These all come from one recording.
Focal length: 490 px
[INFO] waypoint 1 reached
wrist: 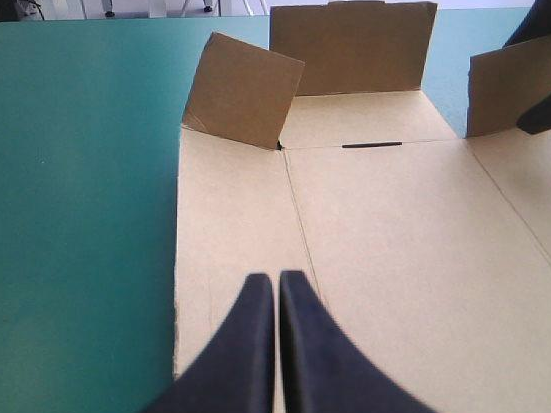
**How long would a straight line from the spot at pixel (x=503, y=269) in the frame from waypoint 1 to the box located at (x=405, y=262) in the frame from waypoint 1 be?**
Approx. 7.0 cm

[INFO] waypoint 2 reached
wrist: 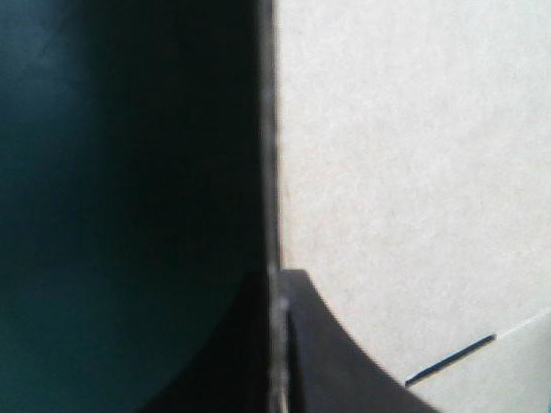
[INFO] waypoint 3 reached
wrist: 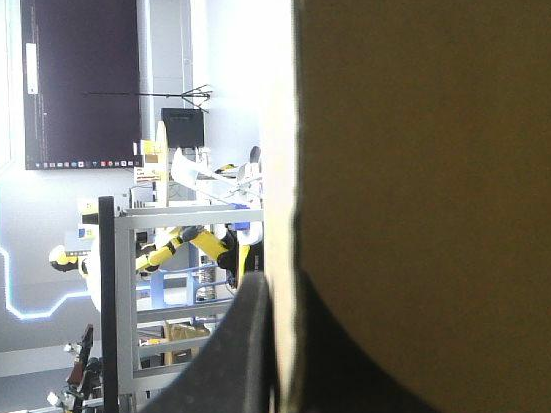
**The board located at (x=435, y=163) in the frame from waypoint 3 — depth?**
Approx. 8.3 cm

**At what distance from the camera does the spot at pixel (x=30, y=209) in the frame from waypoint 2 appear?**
Approx. 13.3 cm

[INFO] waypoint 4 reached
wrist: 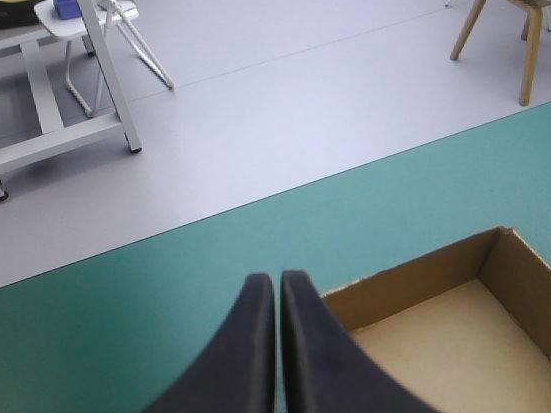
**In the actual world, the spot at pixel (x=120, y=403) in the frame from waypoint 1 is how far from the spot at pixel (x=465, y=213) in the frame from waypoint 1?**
Approx. 29.5 cm

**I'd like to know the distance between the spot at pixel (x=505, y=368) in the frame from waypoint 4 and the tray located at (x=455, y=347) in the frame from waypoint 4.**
Approx. 5.6 cm

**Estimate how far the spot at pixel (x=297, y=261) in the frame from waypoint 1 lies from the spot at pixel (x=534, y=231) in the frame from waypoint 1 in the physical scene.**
Approx. 19.2 cm

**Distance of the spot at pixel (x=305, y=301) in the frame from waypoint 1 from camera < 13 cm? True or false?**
True

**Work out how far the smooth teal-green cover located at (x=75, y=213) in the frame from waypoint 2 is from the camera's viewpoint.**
Approx. 13.9 cm

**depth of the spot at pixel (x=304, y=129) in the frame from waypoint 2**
Approx. 16.6 cm

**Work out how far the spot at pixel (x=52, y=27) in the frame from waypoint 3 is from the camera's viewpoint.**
Approx. 444.5 cm

